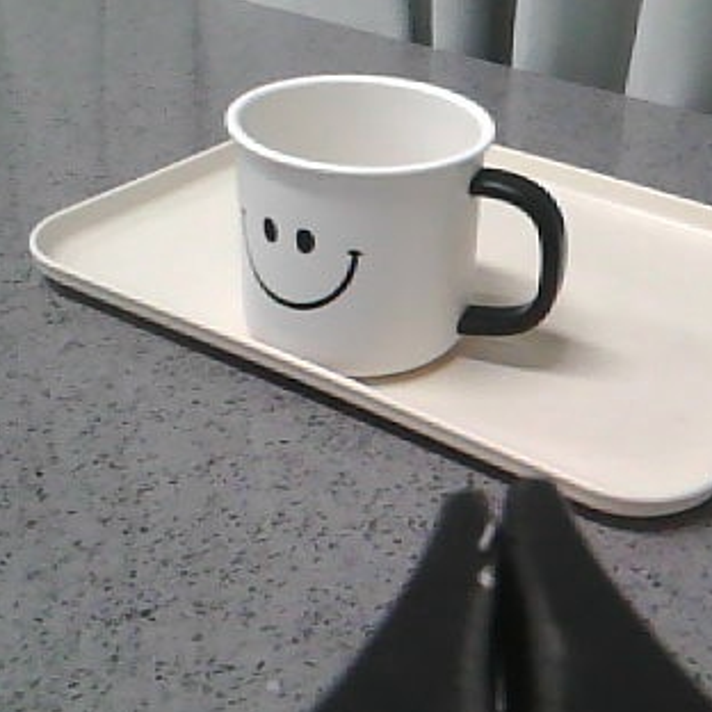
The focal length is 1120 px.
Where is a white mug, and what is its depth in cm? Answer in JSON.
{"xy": [361, 176], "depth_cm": 35.8}
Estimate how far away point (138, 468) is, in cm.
36.2
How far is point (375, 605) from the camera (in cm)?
31.9
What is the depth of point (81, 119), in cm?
61.4
